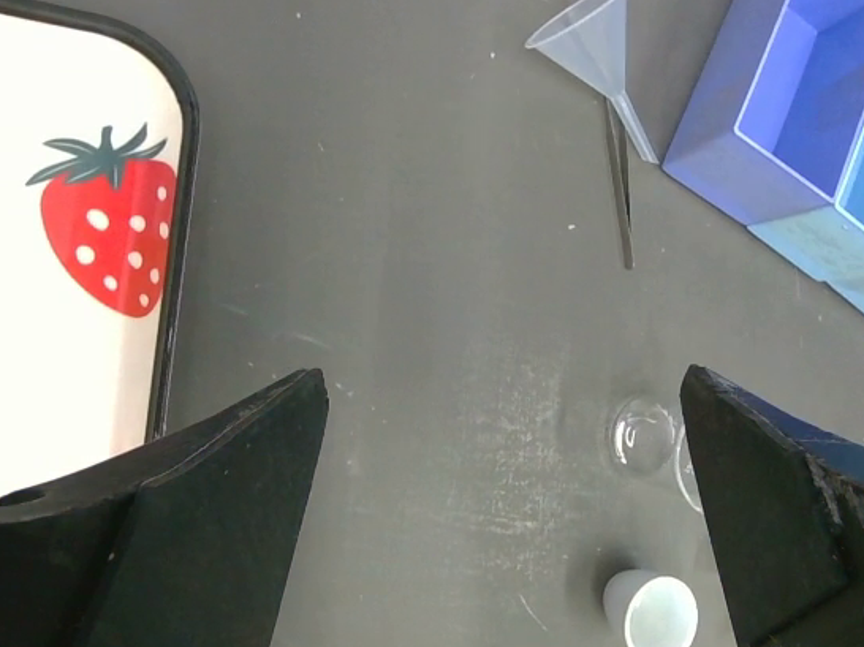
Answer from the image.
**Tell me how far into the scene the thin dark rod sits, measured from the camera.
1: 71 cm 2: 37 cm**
2

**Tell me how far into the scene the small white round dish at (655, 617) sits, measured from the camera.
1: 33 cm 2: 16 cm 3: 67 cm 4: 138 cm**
1

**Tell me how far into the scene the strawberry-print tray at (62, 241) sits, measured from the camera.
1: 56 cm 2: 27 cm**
2

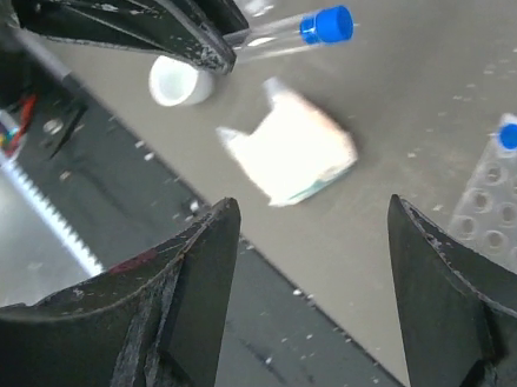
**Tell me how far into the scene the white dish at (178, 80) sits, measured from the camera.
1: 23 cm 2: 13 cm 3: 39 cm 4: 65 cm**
3

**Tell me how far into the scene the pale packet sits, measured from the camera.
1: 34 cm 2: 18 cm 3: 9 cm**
1

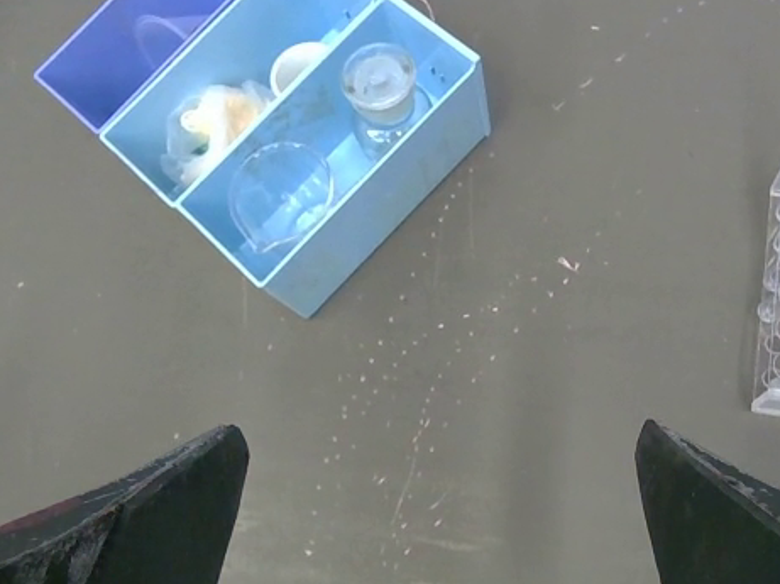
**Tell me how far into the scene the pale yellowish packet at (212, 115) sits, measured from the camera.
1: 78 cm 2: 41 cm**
2

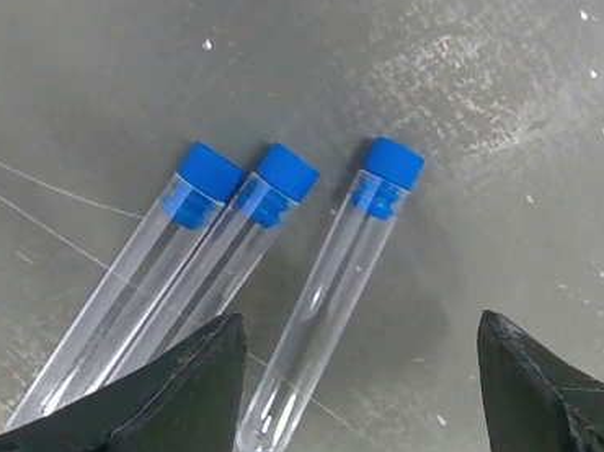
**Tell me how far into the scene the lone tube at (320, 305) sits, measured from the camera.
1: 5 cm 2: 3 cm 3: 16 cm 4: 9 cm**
3

